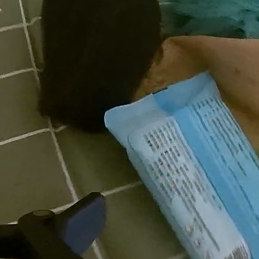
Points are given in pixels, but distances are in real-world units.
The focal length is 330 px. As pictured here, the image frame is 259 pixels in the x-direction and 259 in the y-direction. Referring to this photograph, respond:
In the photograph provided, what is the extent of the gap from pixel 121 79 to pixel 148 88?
2.1cm

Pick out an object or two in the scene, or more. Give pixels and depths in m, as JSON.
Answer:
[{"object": "blue wipes pack", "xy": [198, 165], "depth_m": 0.167}]

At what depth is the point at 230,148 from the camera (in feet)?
0.579

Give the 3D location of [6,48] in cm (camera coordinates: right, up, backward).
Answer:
(-8.7, 5.4, -21.6)

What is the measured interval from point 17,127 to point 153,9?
0.104 metres

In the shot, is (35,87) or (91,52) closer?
(91,52)

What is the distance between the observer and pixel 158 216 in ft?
0.569

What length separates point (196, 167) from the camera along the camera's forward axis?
167 millimetres

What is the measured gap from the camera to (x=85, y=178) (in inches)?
7.04

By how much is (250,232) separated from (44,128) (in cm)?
12.8

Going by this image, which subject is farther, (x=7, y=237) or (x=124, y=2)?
(x=124, y=2)

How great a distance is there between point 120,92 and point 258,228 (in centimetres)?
10.4

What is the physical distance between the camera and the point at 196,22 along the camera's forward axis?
0.186m

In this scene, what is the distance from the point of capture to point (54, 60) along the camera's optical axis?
0.176m

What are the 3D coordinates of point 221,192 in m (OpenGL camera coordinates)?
(0.046, -0.033, -0.165)

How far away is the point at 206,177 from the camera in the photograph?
0.167 metres

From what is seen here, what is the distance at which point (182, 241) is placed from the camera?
15.9cm
